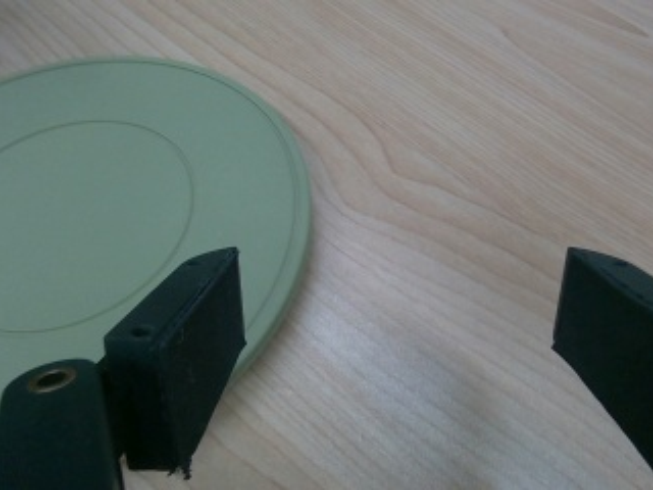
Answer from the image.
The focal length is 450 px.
**between pixel (237, 211) and the brass-coloured metal insert seen at (52, 380) which is further from camera**
pixel (237, 211)

**between pixel (474, 243) and pixel (629, 462) which is further from camera**
pixel (474, 243)

**between pixel (368, 393) and pixel (319, 274) which is further from camera**
pixel (319, 274)

**From this vantage point, how far off is pixel (398, 329), in cm? Leave out the unit.**
14.5

**If I'm looking through this camera, how far away is pixel (390, 319), in cm? Leave out the unit.**
14.6

